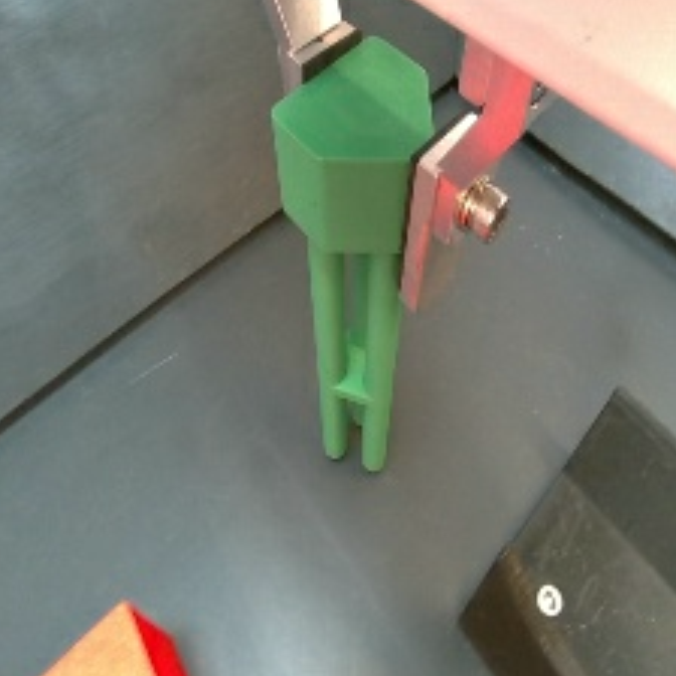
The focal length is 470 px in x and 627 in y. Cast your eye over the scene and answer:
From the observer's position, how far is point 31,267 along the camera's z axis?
0.26 metres

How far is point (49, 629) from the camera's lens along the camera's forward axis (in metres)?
0.21

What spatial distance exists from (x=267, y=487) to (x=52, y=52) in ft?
0.69

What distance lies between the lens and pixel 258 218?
0.31m

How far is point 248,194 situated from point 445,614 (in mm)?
215

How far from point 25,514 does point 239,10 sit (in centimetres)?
24.7

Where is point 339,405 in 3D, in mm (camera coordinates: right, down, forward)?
(1, 22, 202)

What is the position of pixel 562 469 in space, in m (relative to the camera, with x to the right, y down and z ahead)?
(0.111, 0.048, 0.232)

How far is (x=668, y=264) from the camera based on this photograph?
293 mm

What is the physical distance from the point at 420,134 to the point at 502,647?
14.4 cm

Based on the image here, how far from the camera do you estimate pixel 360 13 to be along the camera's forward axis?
1.045 ft

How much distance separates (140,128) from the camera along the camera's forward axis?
27.2cm

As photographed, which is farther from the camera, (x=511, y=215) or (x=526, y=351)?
(x=511, y=215)

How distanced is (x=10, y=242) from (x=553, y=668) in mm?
287

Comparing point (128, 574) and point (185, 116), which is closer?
point (128, 574)

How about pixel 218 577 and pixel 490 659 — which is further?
pixel 218 577

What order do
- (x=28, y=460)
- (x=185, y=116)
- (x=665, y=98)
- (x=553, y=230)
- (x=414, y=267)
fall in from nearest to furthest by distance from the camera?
1. (x=665, y=98)
2. (x=414, y=267)
3. (x=28, y=460)
4. (x=185, y=116)
5. (x=553, y=230)

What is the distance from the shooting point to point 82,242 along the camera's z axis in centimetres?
26.5

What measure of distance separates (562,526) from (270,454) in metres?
0.14

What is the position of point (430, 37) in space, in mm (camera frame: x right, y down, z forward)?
(70, -172, 353)

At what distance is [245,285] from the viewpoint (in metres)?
0.30

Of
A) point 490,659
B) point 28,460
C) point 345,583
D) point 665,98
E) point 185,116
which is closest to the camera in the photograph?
point 665,98

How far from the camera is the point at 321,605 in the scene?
0.21m
